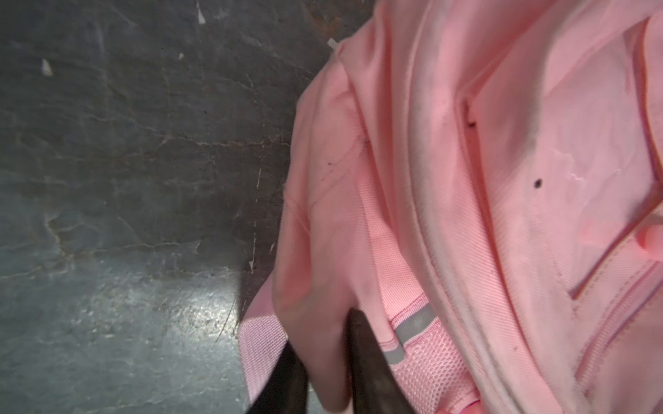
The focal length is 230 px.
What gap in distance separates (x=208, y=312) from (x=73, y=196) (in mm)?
69

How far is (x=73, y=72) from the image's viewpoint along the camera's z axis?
82 millimetres

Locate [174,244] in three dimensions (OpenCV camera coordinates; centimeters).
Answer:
(-6.9, 1.9, 10.2)

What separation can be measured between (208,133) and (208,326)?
0.284 feet

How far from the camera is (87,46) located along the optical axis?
0.269ft

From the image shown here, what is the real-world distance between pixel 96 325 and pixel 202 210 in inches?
2.34

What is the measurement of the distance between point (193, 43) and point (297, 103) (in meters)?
0.047

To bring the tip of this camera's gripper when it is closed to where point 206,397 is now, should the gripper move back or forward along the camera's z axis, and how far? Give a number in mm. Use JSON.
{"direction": "forward", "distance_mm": 23}

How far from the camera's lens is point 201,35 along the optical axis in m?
0.095

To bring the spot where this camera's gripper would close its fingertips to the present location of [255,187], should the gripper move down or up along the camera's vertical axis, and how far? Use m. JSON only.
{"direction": "up", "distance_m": 0.056}

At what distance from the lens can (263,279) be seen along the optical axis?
0.121m

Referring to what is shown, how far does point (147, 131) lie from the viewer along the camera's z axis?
0.304 feet

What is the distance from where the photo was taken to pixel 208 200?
0.105m

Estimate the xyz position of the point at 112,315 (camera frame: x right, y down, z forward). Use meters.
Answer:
(-0.092, 0.046, 0.097)

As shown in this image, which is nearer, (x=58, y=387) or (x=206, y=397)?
(x=58, y=387)

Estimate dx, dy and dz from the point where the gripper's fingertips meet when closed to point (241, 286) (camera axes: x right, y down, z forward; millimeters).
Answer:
(-45, -10, 21)

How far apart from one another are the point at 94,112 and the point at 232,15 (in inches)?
2.51

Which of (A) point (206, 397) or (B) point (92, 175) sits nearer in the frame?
(B) point (92, 175)

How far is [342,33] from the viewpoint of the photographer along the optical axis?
11.6 cm

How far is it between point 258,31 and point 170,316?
12.7cm

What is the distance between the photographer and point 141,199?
0.095 meters

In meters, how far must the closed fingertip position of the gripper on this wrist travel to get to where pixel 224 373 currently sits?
0.069

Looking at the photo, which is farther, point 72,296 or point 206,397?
point 206,397

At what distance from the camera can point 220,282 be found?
0.112 metres

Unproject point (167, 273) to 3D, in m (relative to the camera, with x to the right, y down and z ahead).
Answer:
(-0.072, 0.031, 0.103)
